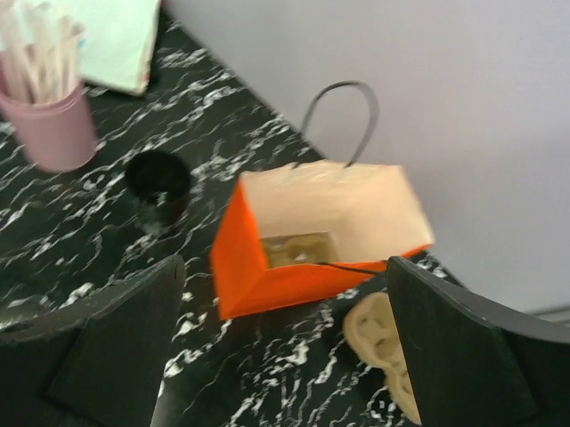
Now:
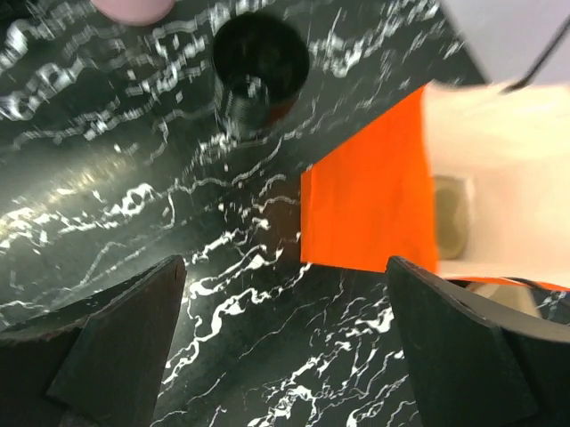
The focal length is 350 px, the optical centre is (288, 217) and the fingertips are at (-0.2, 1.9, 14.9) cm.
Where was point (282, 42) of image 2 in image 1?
[173, 165]
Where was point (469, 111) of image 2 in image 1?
[285, 184]
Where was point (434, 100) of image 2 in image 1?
[254, 181]
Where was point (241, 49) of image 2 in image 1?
[146, 175]
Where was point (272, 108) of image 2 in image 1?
[171, 206]
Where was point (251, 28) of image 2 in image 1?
[150, 159]
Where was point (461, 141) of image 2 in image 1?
[300, 204]
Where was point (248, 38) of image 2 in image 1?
[149, 166]
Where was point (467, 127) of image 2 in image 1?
[294, 194]
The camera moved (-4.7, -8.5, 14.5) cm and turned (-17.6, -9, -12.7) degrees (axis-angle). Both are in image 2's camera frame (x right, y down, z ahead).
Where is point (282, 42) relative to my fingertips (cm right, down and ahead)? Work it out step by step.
Same point in image 1: (173, 165)
Lens distortion: small, but the point shifts too little to triangulate reliably
Depth by eye ≈ 32.7 cm
Right of the camera ≈ -0.5 cm
Down from the camera ≈ -16.5 cm
Offset = (right, down, depth) - fingertips = (-0.5, -16.5, 32.7) - (-0.2, 1.9, 14.9) = (-0.3, -18.4, 17.8) cm
Between the fingers? no
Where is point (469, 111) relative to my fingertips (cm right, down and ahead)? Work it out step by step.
Same point in image 1: (285, 184)
Lens distortion: small
With the camera's turn undone = (285, 184) rotated by (17.6, 9, 12.7) degrees = (363, 75)
Shift in x = 363 - 469 = -106 px
Pixels from centre = 363 - 288 = 75 px
Depth = (focal length * move right - pixels from centre * move ahead) / shift = (350 * (-4.7) - 75 * 14.5) / (-106) = (-1645 - 1087.5) / (-106) = -2732.5 / (-106) = 25.8 cm
Right of the camera ≈ 13.5 cm
Down from the camera ≈ -7.9 cm
Offset = (right, down, depth) - fingertips = (13.5, -7.9, 25.8) - (-0.2, 1.9, 14.9) = (13.7, -9.8, 10.9) cm
Between the fingers? no
